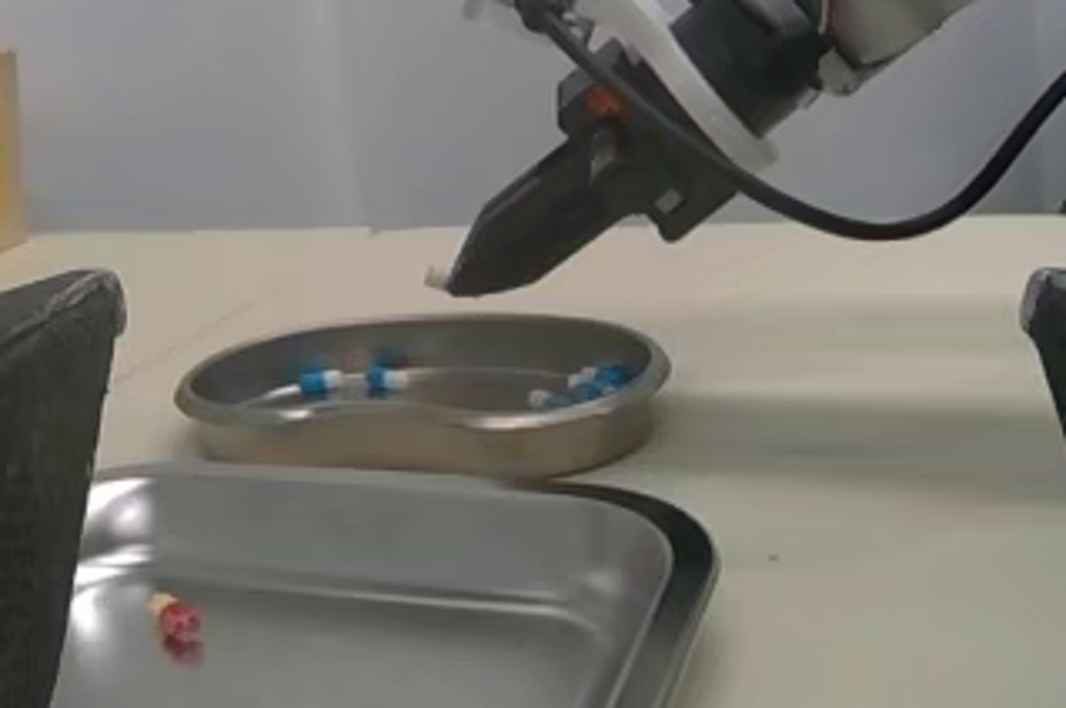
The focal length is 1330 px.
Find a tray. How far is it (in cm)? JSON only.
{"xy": [456, 419], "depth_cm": 40.6}
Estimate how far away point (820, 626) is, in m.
0.310
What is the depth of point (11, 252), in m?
0.837
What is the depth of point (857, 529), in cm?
35.3
